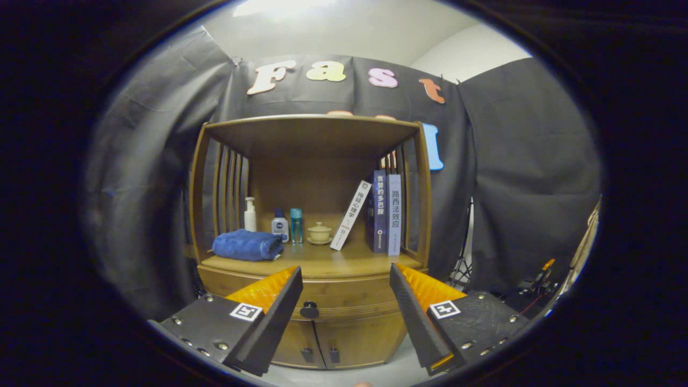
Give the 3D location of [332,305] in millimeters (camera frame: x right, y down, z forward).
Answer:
(-35, 260, 318)

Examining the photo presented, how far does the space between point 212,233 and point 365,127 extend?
79.8cm

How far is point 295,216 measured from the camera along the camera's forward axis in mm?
569

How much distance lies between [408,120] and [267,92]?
806 millimetres

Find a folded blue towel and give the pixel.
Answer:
(248, 245)

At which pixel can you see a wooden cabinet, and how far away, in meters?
(311, 134), 0.431 meters

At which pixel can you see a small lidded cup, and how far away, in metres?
(320,233), 0.568 metres

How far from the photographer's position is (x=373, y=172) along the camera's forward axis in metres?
0.498

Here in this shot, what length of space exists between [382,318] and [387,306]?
0.161 feet

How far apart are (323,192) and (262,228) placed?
29.8 centimetres

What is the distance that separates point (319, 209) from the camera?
2.215 ft

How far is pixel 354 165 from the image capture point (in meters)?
0.702

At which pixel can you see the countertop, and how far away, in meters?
(322, 264), 0.402 meters

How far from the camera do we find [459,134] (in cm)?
87.6

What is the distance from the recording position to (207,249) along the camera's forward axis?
0.317 m

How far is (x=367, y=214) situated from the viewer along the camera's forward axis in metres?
0.609

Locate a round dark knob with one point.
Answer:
(309,310)

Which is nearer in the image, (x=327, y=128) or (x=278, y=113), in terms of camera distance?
(x=327, y=128)

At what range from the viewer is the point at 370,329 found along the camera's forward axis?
33.1cm

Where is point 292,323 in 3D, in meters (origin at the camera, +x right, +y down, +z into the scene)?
(-0.134, 0.331, 0.299)

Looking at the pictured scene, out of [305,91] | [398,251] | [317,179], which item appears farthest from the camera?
[305,91]

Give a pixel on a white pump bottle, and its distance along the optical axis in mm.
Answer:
[250,214], 533 mm

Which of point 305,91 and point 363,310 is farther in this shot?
point 305,91
